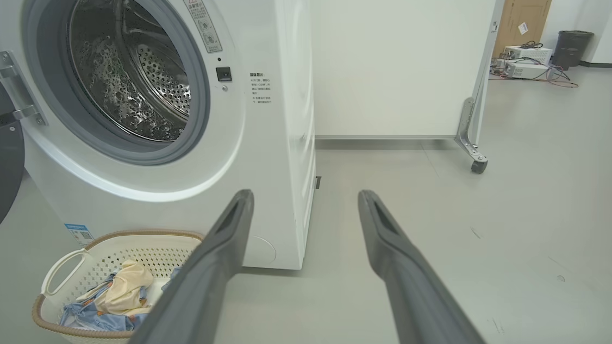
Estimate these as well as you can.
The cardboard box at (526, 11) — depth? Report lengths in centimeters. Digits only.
253.0
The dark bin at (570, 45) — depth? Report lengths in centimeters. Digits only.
236.8
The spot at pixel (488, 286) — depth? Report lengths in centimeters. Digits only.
56.6
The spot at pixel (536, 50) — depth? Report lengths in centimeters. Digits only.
241.6
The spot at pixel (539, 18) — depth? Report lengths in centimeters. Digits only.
255.0
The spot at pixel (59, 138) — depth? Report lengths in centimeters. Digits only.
49.6
